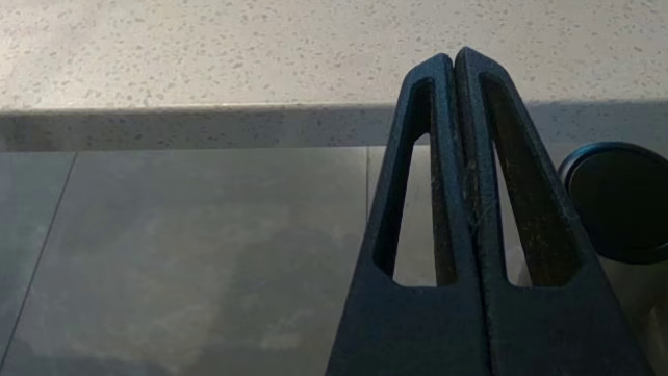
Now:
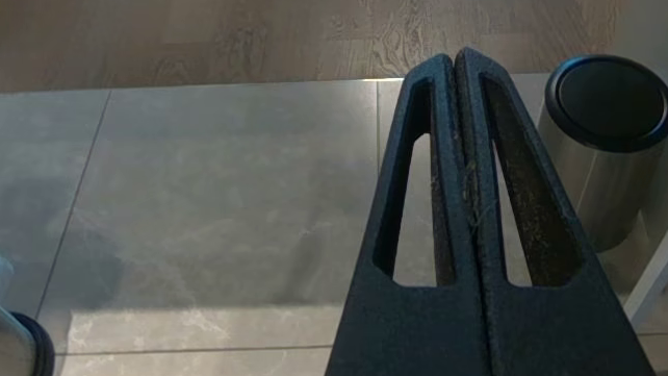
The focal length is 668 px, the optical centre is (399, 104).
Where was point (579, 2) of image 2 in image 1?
hidden
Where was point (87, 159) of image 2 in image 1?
[49, 230]
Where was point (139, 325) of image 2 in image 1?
out of view
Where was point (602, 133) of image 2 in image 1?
[618, 241]
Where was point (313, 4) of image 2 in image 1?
hidden
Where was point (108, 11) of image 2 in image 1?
hidden
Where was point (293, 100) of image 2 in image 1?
[276, 165]
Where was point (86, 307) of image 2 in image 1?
out of view
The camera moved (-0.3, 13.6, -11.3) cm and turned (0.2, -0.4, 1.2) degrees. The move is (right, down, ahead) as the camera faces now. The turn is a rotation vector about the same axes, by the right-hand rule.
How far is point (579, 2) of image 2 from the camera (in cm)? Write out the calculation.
Match in image 1: hidden, so can't triangulate
Depth by eye ≈ 158.5 cm
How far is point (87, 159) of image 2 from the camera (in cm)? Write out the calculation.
Match in image 1: (49, 230)
Lens distortion: small
With the camera's turn undone = (49, 230) rotated by (-0.2, 0.4, -1.2) degrees = (57, 239)
Shift in y = 239 - 159 = 80 px
Pixels from centre = 239 - 104 = 135 px
Depth = (focal length × move down - pixels from centre × move ahead) / shift = (668 × 13.6 - 135 × (-11.3)) / 80 = (9084.8 - (-1525.5)) / 80 = 10610.3 / 80 = 132.6 cm
